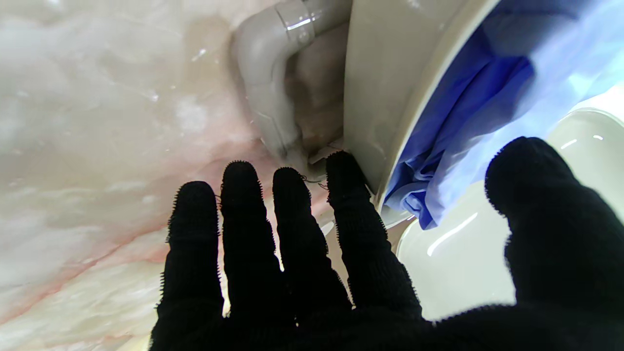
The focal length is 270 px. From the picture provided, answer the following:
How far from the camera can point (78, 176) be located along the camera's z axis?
0.114m

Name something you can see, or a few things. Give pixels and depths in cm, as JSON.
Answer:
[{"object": "side handle", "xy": [265, 83], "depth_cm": 11.5}]

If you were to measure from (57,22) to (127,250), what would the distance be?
0.140 meters

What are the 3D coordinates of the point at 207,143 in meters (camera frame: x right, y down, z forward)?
(-0.056, -0.017, 0.140)

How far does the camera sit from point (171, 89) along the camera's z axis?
10.8cm

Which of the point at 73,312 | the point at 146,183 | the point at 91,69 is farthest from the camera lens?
the point at 73,312

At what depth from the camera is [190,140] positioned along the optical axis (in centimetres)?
13.2

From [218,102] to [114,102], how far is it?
0.131 feet

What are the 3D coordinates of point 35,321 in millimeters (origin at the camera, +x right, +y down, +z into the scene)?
(-187, 98, 174)

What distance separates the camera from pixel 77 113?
0.096m

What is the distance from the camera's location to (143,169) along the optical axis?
130 millimetres

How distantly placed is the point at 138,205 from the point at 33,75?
81mm

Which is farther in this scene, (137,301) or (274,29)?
(137,301)

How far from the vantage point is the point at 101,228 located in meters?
0.144

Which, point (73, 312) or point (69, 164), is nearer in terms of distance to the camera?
point (69, 164)

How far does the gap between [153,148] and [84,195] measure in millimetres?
38

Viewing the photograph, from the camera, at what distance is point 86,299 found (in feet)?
0.615

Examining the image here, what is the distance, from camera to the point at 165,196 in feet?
0.499
